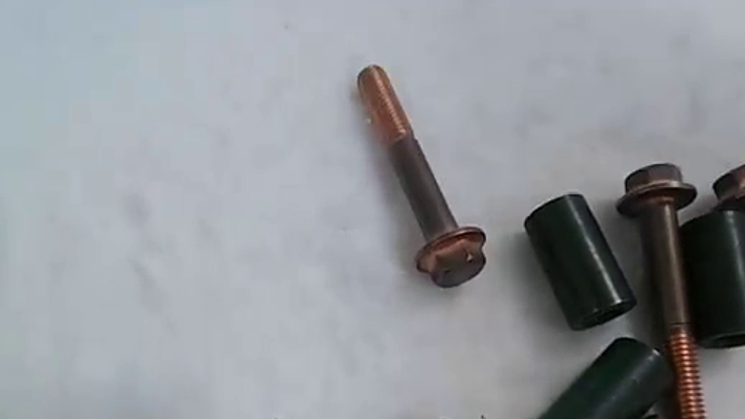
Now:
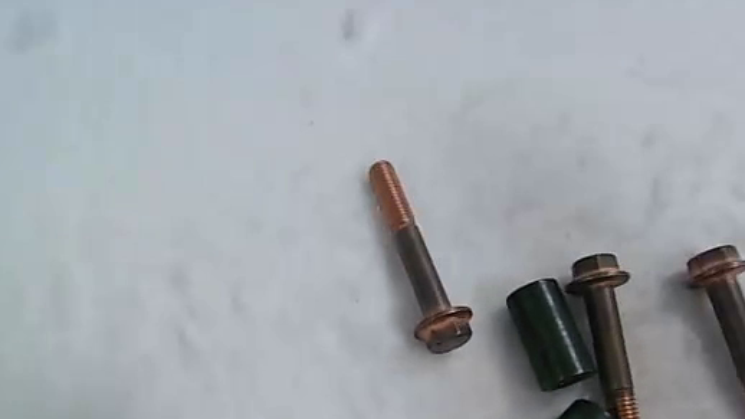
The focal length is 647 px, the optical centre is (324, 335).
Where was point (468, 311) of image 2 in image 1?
[479, 233]
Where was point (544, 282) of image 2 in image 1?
[570, 198]
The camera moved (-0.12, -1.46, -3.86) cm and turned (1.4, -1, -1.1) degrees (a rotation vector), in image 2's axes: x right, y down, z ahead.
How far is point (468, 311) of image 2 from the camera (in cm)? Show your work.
Match in image 1: (479, 233)
Lens distortion: small
With the camera's turn undone = (479, 233) rotated by (-1.4, 1, 1.1) degrees = (492, 252)
Disparity in y = 252 - 311 = -59 px
Pixels from centre = 252 - 335 = -83 px
Depth = (focal length * move down - pixels from centre * move ahead) / disparity = (647 * (-1.46) - (-83) * (-3.86)) / (-59) = (-944.62 - 320.38) / (-59) = -1265 / (-59) = 21.4 cm
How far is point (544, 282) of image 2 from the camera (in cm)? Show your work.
Match in image 1: (570, 198)
Lens distortion: small
With the camera's turn undone = (570, 198) rotated by (-1.4, 1, 1.1) degrees = (584, 218)
Disparity in y = 218 - 282 = -64 px
Pixels from centre = 218 - 335 = -117 px
Depth = (focal length * move down - pixels from centre * move ahead) / disparity = (647 * (-1.46) - (-117) * (-3.86)) / (-64) = (-944.62 - 451.62) / (-64) = -1396.24 / (-64) = 21.8 cm
